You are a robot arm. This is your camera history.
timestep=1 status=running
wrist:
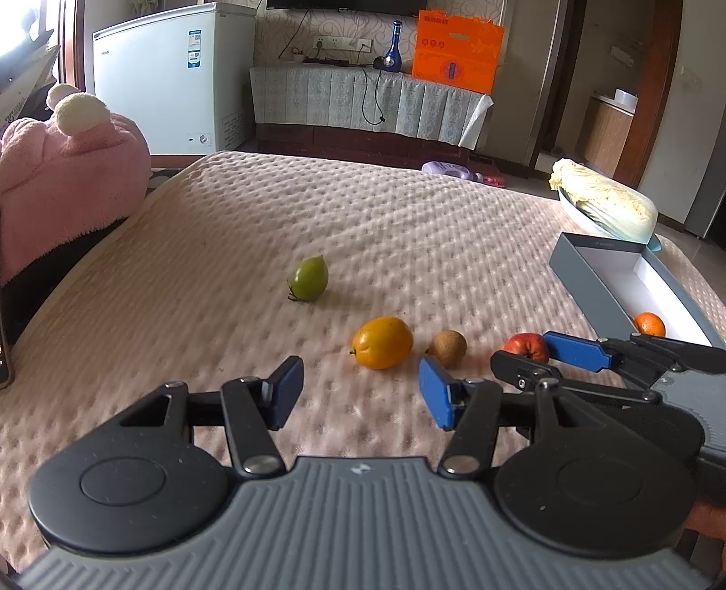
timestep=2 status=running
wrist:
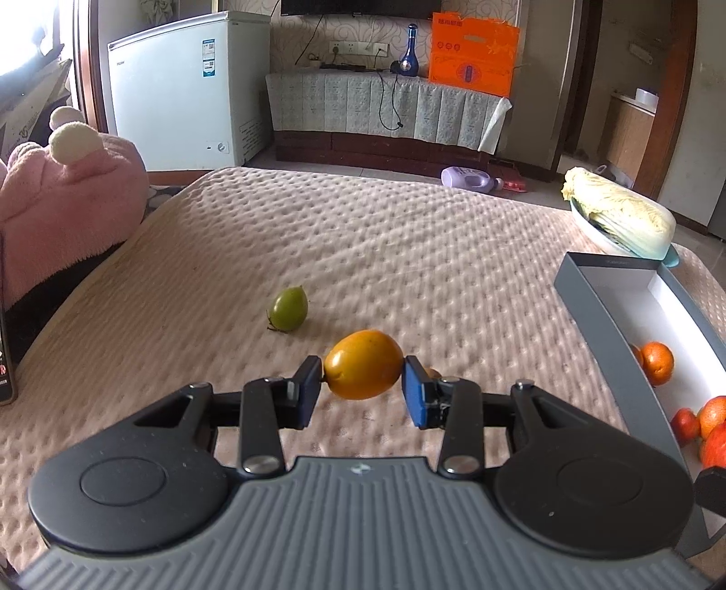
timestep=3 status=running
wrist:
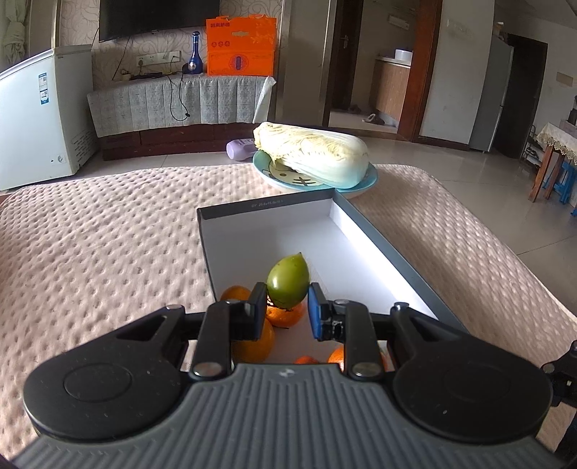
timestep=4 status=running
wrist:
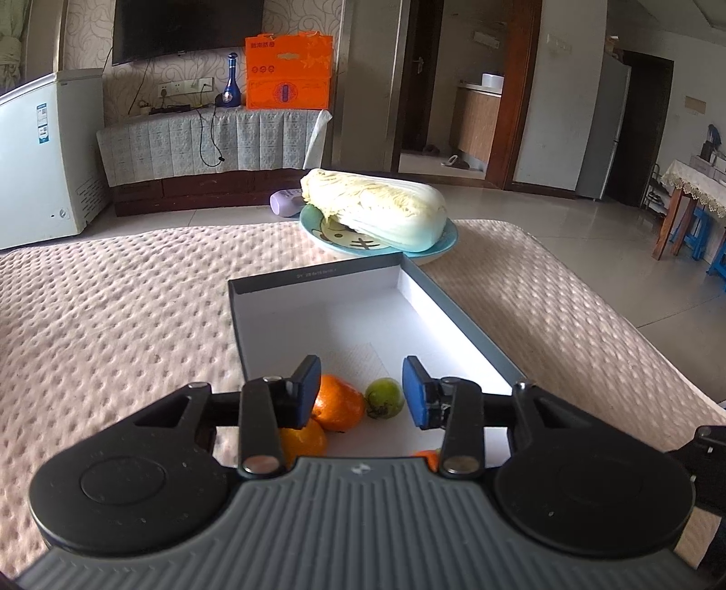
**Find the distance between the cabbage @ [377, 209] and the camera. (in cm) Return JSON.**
{"value_cm": 39.2}

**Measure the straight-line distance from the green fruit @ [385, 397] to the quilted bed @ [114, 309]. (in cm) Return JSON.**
{"value_cm": 28.8}

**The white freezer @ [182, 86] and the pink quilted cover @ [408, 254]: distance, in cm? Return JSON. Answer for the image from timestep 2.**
{"value_cm": 165.7}

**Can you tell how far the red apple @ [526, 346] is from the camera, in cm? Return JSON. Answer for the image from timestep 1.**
{"value_cm": 20.0}

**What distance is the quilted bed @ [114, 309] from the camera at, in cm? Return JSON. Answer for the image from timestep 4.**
{"value_cm": 28.5}

